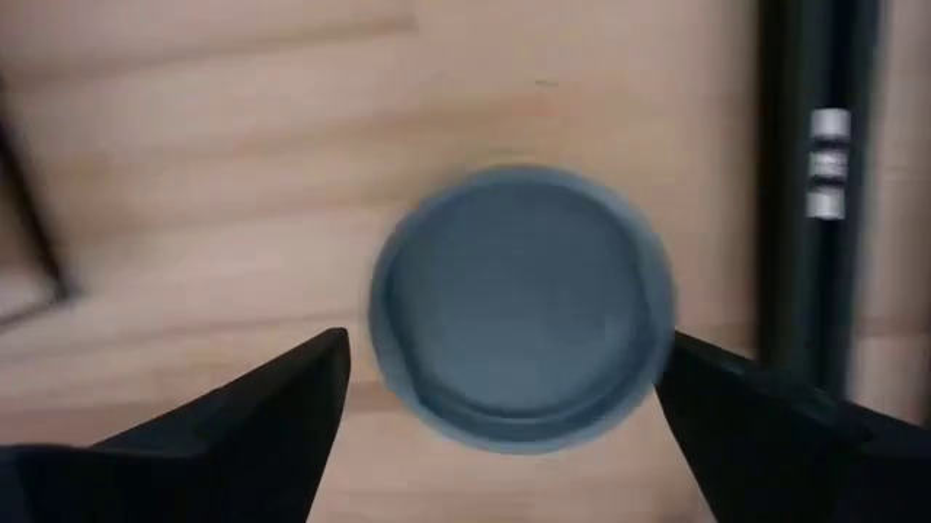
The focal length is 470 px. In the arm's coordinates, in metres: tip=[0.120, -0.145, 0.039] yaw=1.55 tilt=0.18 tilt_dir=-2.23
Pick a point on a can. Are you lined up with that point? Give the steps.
Can: pixel (521, 298)
Where the gripper would land: (506, 344)
Error right in the image ≈ 0.003 m
Error up in the image ≈ 0.012 m
Image right, in the arm's axes = (cos(yaw), sin(yaw)) = (cos(1.55), sin(1.55)) = (0.021, 1.000)
Image up, in the arm's axes = (-sin(yaw), cos(yaw)) = (-1.000, 0.021)
Move = error right · image right + error up · image up = 0.003 · (0.021, 1.000) + 0.012 · (-1.000, 0.021) = (-0.012, 0.003) m
Target = tip + move = (0.120, -0.145) + (-0.012, 0.003) = (0.108, -0.142) m
Distance to move = √((-0.012)² + 0.003²) = 0.012 m
Lined up (within 0.02 m)? 0.012 < 0.02, so yes
